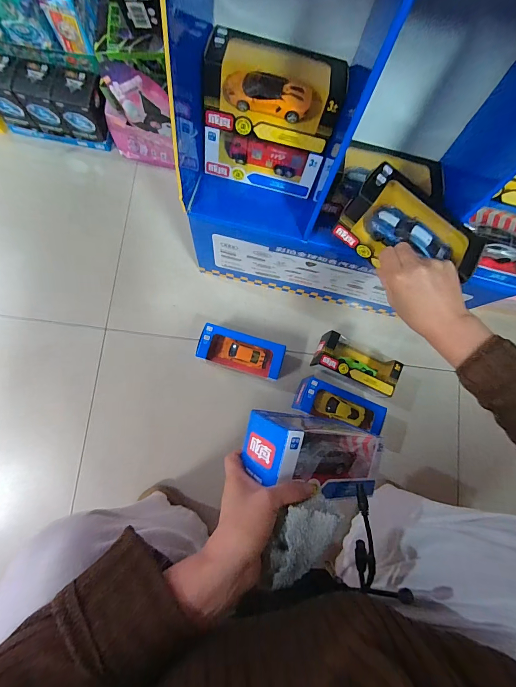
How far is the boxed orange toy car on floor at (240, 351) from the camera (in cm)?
67.0
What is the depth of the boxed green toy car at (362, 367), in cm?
69.1
